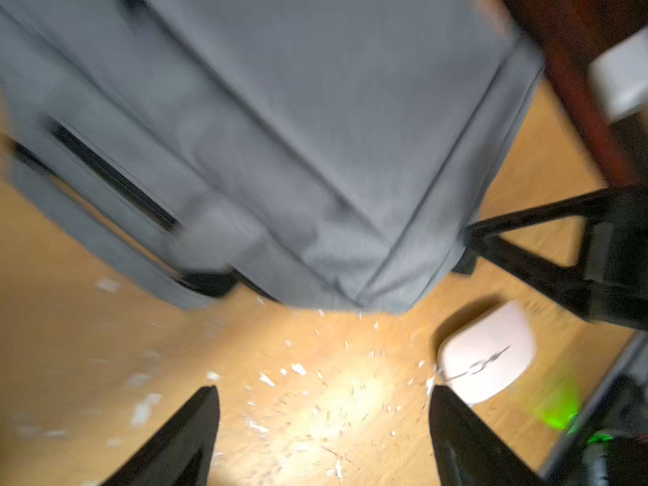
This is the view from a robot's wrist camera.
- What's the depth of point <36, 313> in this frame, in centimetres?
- 15.7 cm
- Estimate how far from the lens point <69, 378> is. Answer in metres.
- 0.158 m
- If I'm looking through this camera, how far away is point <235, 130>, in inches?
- 6.2 in
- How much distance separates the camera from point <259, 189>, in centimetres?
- 16.5 cm
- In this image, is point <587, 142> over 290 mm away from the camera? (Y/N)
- Y
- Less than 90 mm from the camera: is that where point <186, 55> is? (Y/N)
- N
